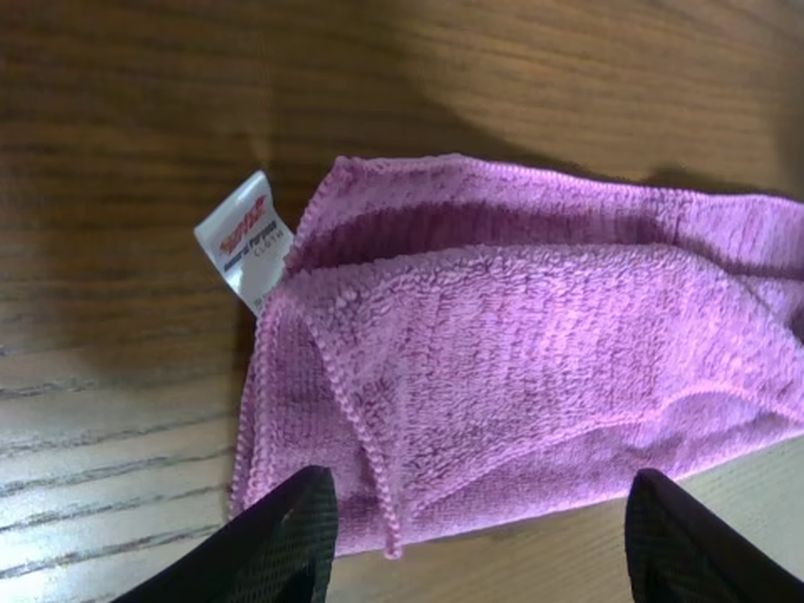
(1) If the left and right halves of the photo were swapped, would the white tag near 243,235 end up in the right half?
Solution: Yes
(2) Would turning the camera to the left make the white tag near 243,235 drift toward the edge of the frame?
Solution: No
(3) To move the purple cloth near 533,325 toward the middle of the image, do I slide it right or left?
Solution: Left
